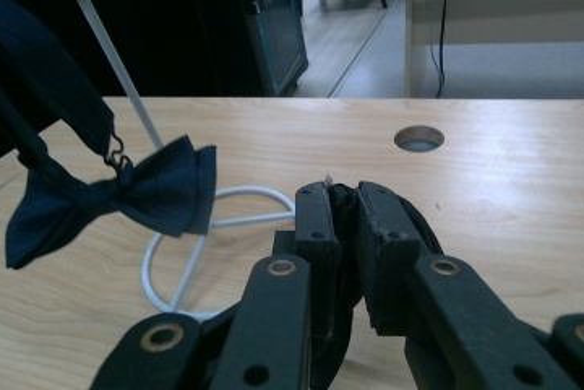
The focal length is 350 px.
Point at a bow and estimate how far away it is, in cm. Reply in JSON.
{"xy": [148, 192], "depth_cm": 18.3}
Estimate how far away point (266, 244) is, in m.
0.286
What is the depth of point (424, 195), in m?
0.300
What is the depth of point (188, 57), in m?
1.349
